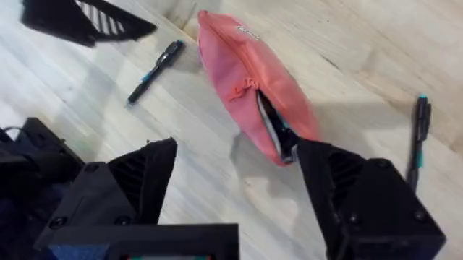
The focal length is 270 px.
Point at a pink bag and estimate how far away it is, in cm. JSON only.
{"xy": [262, 97], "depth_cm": 30.2}
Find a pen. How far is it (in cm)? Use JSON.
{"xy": [169, 55], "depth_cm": 40.9}
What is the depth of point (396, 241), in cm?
9.8
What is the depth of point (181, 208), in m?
0.430
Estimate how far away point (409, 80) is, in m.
0.341
